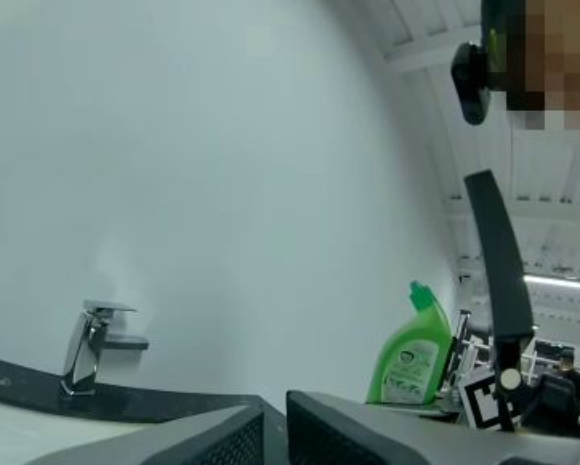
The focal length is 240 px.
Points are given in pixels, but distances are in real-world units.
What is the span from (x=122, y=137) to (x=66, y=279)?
28.8cm

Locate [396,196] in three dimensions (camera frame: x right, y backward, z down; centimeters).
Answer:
(61.6, -137.6, -22.1)

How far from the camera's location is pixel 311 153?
814 mm

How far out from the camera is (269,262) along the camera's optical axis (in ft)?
2.226

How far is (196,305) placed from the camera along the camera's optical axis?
1.680ft

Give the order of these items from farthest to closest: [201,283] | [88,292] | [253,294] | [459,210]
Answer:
[459,210]
[253,294]
[201,283]
[88,292]

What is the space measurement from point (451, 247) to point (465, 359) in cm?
168.2

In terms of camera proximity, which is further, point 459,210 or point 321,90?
point 459,210

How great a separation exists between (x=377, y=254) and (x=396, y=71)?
115.6cm

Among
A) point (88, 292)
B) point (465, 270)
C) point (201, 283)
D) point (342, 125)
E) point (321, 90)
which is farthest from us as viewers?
point (465, 270)

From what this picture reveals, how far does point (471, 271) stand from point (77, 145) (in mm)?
4632

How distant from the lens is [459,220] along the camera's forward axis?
2.757m

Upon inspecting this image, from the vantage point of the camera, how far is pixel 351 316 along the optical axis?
3.364 feet

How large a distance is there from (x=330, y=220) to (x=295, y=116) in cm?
37.6

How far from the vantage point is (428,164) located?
1937 mm

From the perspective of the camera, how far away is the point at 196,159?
1.716 ft

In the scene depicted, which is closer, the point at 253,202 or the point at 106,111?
the point at 106,111

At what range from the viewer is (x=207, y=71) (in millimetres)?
537

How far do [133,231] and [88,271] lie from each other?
0.115 m

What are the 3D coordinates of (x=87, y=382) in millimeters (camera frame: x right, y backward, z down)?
(-351, -283, 245)

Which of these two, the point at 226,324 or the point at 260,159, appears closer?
the point at 226,324

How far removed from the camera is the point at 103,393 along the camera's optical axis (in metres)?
0.310

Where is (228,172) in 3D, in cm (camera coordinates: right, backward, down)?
(-14.8, -58.4, -15.0)
